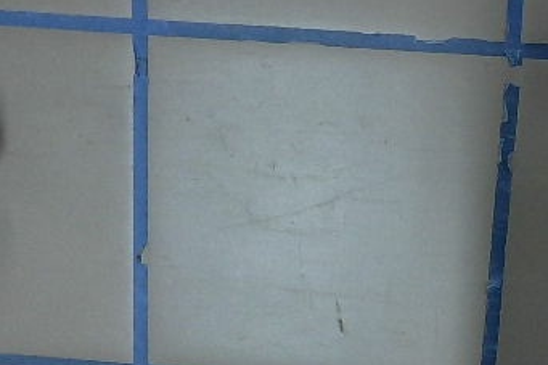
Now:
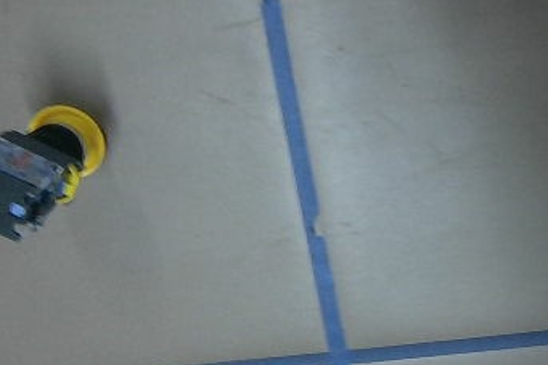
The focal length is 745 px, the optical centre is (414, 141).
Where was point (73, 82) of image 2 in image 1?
out of view
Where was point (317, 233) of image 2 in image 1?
[142, 261]
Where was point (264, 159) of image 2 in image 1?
[113, 193]
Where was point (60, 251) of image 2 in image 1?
out of view
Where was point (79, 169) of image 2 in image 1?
out of view
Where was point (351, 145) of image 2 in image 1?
[182, 195]
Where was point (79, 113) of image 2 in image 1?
out of view
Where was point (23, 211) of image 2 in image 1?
out of view
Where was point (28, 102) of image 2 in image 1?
out of view
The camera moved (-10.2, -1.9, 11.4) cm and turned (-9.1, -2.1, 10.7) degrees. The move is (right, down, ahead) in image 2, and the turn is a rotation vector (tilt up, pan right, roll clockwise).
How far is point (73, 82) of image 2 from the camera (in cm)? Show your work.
Same point in image 1: out of view, so can't triangulate
Depth by eye ~ 38.4 cm
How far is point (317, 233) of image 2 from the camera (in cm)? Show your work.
Same point in image 1: (142, 261)
Lens distortion: small
With the camera's turn undone = (142, 261) rotated by (9.1, 2.1, -10.7) degrees = (192, 186)
Shift in x = 192 - 317 = -125 px
Pixels from centre = 192 - 414 = -222 px
Depth = (focal length * move right - pixels from centre * move ahead) / shift = (745 * (-10.2) - (-222) * 11.4) / (-125) = (-7599 - (-2530.8)) / (-125) = -5068.2 / (-125) = 40.5 cm
